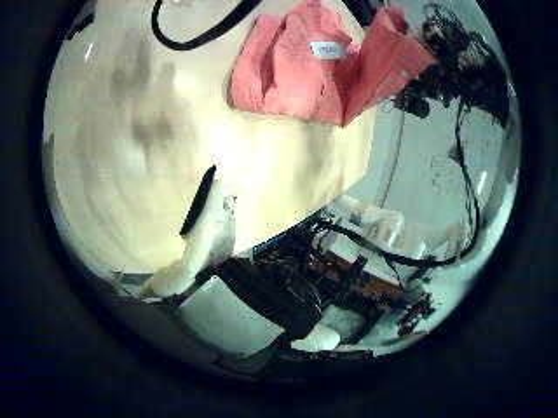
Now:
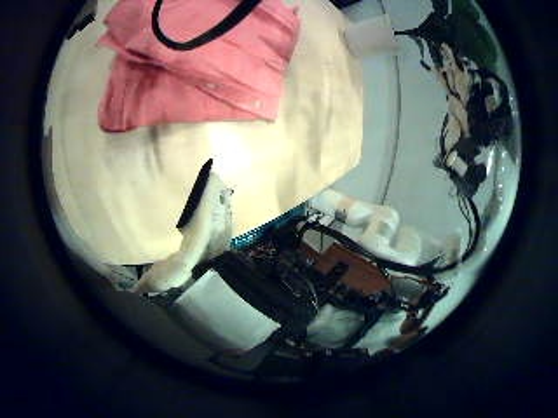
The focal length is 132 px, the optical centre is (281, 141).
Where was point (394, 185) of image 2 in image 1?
[392, 197]
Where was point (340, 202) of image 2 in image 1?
[357, 206]
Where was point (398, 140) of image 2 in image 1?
[398, 155]
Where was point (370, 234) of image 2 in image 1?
[384, 232]
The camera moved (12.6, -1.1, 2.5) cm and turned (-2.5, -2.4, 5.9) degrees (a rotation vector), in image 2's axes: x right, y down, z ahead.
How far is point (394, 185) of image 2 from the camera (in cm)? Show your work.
Same point in image 1: (392, 197)
Lens distortion: too large to triangulate
Depth ≈ 84.2 cm
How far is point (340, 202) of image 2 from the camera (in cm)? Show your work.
Same point in image 1: (357, 206)
Lens distortion: too large to triangulate
Depth ≈ 39.0 cm
